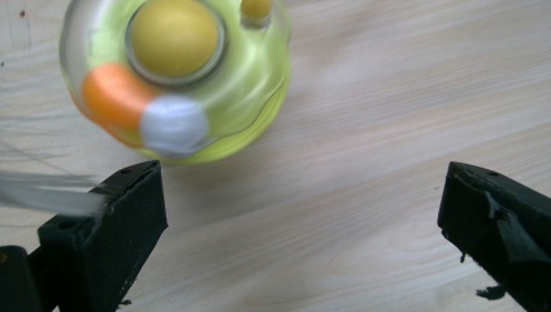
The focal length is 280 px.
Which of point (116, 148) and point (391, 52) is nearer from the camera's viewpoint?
point (116, 148)

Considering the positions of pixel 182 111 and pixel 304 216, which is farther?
pixel 304 216

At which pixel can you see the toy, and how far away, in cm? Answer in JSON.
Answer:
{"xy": [178, 78], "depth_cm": 9.9}

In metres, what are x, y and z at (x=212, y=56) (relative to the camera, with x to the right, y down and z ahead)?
(-0.022, -0.035, 0.100)

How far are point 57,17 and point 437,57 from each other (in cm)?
23.6

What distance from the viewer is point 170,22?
0.313 feet

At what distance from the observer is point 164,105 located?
99 mm

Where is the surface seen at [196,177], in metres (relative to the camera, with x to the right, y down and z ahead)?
(-0.041, 0.011, 0.148)

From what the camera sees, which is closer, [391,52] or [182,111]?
[182,111]

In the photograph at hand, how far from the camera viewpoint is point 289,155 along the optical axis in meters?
0.157

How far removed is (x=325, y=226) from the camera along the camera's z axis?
15.0cm

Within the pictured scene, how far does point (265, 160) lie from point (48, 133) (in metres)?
0.113

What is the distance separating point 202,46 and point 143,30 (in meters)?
0.020

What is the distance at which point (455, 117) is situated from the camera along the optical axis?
6.96 inches

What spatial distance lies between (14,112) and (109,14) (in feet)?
0.300

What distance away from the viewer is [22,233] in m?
0.119

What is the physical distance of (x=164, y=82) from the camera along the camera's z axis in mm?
99

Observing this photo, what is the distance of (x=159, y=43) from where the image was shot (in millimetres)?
95
